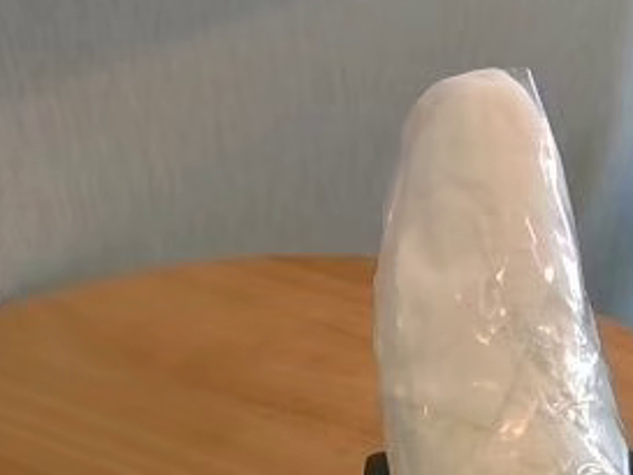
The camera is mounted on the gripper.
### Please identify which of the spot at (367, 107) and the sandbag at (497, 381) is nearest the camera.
The sandbag at (497, 381).

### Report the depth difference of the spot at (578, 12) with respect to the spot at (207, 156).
304 millimetres.

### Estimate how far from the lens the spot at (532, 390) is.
148 millimetres.

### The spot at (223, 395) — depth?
497 millimetres.

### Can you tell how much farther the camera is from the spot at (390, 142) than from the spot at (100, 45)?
239 millimetres.

